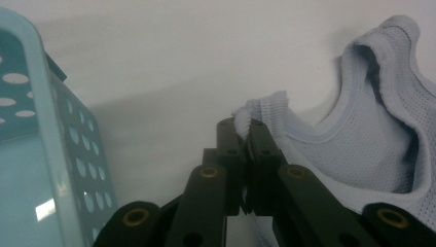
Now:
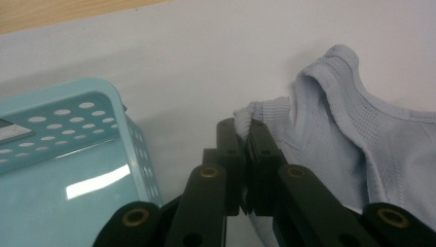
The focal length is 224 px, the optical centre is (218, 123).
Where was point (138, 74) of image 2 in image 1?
[95, 46]
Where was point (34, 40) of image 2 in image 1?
out of view
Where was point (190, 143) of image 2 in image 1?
[162, 136]
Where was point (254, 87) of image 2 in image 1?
[243, 70]
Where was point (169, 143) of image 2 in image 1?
[133, 135]
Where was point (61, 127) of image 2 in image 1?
out of view
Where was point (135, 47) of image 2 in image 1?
[92, 13]
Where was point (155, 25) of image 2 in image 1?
out of view
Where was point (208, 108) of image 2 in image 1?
[186, 92]
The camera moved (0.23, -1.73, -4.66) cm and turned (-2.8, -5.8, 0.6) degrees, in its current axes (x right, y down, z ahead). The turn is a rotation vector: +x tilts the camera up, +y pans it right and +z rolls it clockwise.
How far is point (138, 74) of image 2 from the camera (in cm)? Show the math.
In image 1: (95, 46)
Lens distortion: small
Corrected for the turn = (95, 46) rotated by (2.8, 5.8, -0.6) degrees = (120, 39)
Parallax in y = 39 − 74 = -35 px
Pixels from centre = 39 − 123 = -84 px
Depth = (focal length × move down − pixels from centre × move ahead) / parallax = (224 × (-1.73) − (-84) × (-4.66)) / (-35) = (-387.52 − 391.44) / (-35) = -778.96 / (-35) = 22.3 cm
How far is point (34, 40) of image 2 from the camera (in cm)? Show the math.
In image 1: out of view, so can't triangulate
Depth ≈ 21.6 cm
